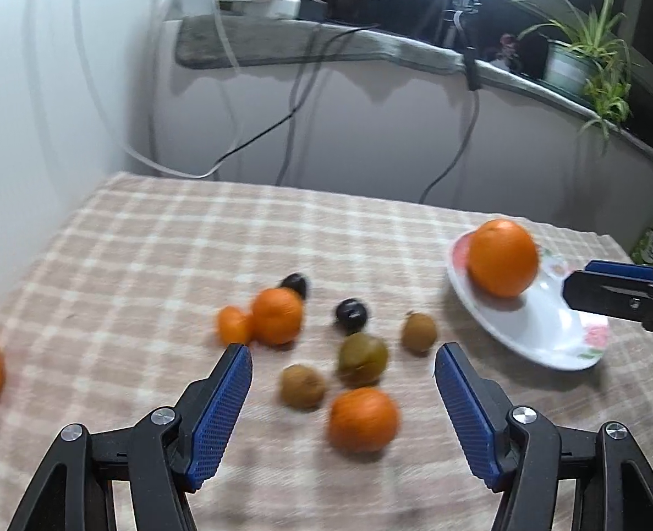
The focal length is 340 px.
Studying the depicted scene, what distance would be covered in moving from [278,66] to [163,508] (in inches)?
20.08

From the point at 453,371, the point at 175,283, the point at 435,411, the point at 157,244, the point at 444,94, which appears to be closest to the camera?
the point at 453,371

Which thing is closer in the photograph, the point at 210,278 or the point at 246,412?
the point at 246,412

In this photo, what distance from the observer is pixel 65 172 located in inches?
10.85

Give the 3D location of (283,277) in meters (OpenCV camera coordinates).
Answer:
(-0.036, 0.010, 0.276)

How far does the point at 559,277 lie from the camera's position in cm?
29.8

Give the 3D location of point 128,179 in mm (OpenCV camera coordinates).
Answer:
(-245, -104, 355)

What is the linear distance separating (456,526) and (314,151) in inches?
20.36

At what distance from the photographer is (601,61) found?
38.4cm

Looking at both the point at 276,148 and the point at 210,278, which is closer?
the point at 210,278

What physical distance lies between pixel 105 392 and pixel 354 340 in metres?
0.164

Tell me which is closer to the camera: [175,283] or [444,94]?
[175,283]

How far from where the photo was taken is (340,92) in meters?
0.460

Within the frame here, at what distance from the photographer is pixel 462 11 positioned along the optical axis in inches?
16.19

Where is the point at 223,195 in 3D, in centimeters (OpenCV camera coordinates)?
(-11.5, -7.7, 35.7)

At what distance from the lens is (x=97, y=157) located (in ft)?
1.103

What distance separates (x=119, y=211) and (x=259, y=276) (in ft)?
0.599

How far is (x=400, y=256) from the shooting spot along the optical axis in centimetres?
32.0

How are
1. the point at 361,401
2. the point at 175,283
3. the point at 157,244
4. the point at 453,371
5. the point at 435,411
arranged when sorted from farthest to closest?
the point at 157,244 → the point at 175,283 → the point at 435,411 → the point at 361,401 → the point at 453,371

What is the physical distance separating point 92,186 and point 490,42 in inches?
51.70

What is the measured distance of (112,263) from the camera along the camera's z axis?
0.253 m

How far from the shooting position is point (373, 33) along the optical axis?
399 millimetres

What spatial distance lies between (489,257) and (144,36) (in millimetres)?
529
